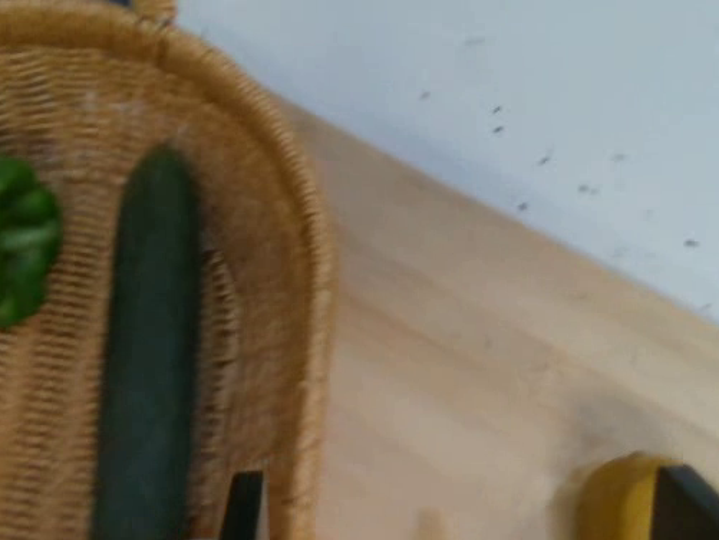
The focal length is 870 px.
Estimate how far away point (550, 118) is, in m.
0.42
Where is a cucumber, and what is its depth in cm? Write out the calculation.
Location: (151, 374)
Opposite edges: (103, 362), (198, 369)
Size in the image = √((198 − 103)² + (369 − 362)²) = 95 px
Real size ≈ 3.7 cm
Depth = focal length × real size ÷ size in the image = 870 × 3.7 ÷ 95 = 33.9 cm
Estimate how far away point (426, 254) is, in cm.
39.9
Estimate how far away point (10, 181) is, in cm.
35.1
